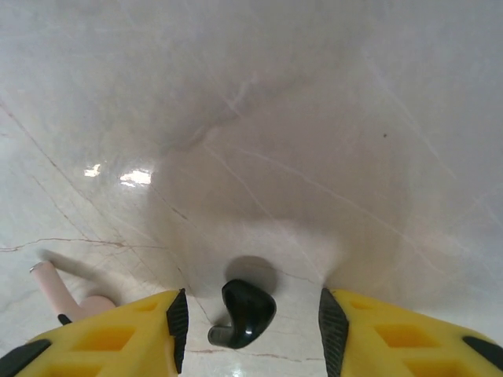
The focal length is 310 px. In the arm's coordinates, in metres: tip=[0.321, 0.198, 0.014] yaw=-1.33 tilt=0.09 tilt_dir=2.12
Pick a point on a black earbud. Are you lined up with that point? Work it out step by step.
Black earbud: pixel (244, 314)
Spot straight below the gripper: (252, 306)
Error right in the image: about -0.002 m
Error up in the image: about 0.001 m
Image right, in the arm's axes = (cos(yaw), sin(yaw)) = (cos(-1.33), sin(-1.33)) = (0.238, -0.971)
Image up, in the arm's axes = (-sin(yaw), cos(yaw)) = (0.971, 0.238)
Move = error right * image right + error up * image up = -0.002 * (0.238, -0.971) + 0.001 * (0.971, 0.238) = (0.000, 0.002) m
Goal = tip + move = (0.321, 0.198) + (0.000, 0.002) = (0.321, 0.200) m
Distance to move = sqrt(0.000^2 + 0.002^2) = 0.002 m
Lined up (within 0.02 m)? 0.002 < 0.02, so yes
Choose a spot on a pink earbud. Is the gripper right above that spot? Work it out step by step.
Pink earbud: pixel (60, 294)
Spot straight below the gripper: (252, 306)
Error right in the image: about -0.059 m
Error up in the image: about 0.002 m
Image right, in the arm's axes = (cos(yaw), sin(yaw)) = (cos(-1.33), sin(-1.33)) = (0.238, -0.971)
Image up, in the arm's axes = (-sin(yaw), cos(yaw)) = (0.971, 0.238)
Move = error right * image right + error up * image up = -0.059 * (0.238, -0.971) + 0.002 * (0.971, 0.238) = (-0.012, 0.058) m
Goal = tip + move = (0.321, 0.198) + (-0.012, 0.058) = (0.309, 0.256) m
Distance to move = sqrt((-0.012)^2 + 0.058^2) = 0.059 m
Lined up (within 0.02 m)? 0.059 >= 0.02, so no
